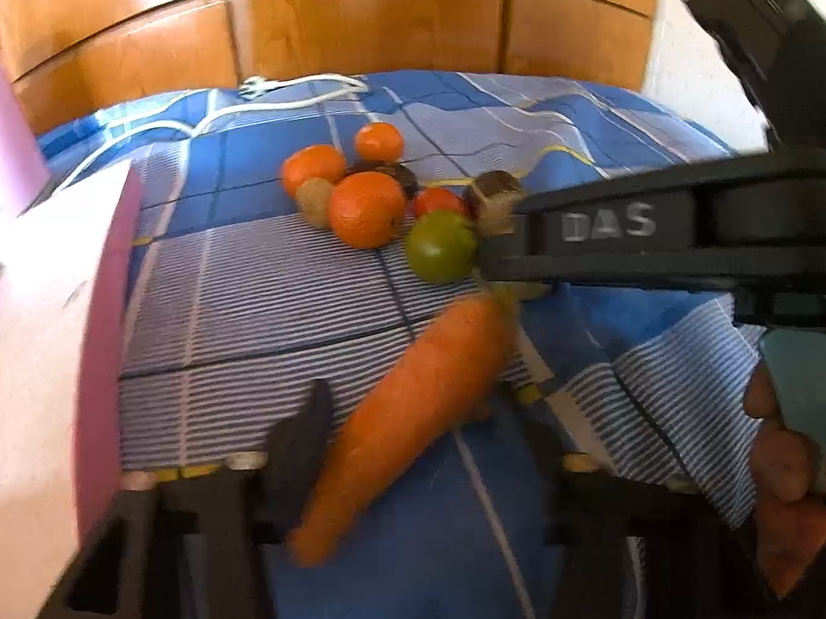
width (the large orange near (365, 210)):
4 centimetres
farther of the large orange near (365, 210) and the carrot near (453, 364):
the large orange
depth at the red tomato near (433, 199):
19 centimetres
